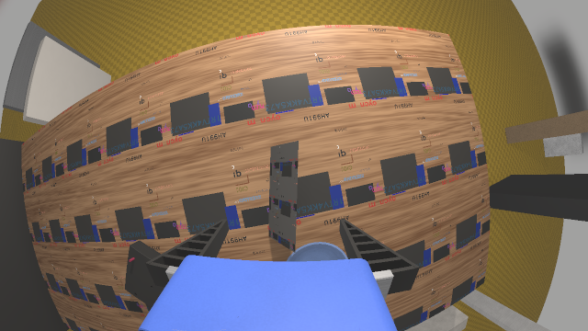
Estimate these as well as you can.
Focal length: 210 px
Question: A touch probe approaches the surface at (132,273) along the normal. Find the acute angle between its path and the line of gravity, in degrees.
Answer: ~0°

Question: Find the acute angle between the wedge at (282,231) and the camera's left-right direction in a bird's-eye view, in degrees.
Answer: ~88°

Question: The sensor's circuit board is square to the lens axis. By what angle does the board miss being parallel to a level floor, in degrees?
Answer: ~4°

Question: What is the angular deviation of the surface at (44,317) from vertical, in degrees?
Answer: ~0°

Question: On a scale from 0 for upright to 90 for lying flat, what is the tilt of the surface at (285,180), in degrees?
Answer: ~28°

